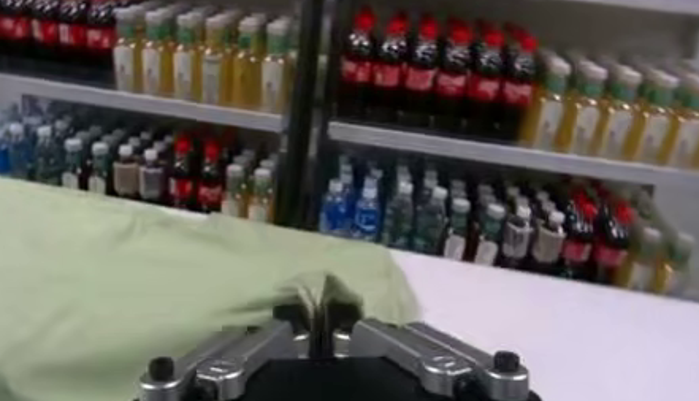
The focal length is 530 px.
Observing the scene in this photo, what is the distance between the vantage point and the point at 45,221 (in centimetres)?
46.4

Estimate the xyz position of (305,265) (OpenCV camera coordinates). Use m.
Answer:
(-0.040, 0.056, 0.458)

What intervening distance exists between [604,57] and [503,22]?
264 mm

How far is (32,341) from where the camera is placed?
0.322m

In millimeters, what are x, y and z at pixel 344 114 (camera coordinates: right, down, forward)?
(-14, -196, 1211)

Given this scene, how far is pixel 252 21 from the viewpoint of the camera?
119.0 centimetres

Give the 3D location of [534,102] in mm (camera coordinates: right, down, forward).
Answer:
(403, -216, 1189)

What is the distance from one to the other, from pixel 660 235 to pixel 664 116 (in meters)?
0.272

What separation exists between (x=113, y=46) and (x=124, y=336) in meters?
1.063

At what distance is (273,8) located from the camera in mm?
1434

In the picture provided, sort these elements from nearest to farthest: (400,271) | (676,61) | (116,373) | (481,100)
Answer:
1. (116,373)
2. (400,271)
3. (481,100)
4. (676,61)

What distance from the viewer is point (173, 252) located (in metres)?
0.457

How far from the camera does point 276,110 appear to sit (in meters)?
1.212

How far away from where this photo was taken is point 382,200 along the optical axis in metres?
1.315

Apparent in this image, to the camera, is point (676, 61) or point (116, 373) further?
point (676, 61)

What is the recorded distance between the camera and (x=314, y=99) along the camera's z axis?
3.634ft

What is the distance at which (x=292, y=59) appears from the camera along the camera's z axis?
1.084 meters

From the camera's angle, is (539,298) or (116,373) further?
(539,298)

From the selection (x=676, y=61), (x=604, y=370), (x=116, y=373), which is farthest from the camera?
(x=676, y=61)

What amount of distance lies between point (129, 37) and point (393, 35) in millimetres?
617

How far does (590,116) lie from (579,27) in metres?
0.376

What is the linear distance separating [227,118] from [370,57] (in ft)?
1.160

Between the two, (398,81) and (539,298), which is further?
(398,81)
